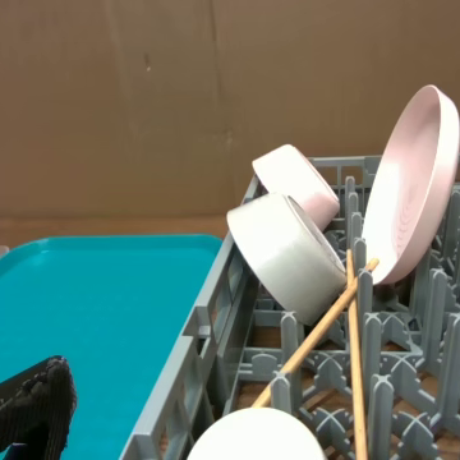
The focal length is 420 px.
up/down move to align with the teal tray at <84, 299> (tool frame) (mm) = 195 down
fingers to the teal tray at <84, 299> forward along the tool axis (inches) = 12
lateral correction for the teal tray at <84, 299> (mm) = 211 to the left
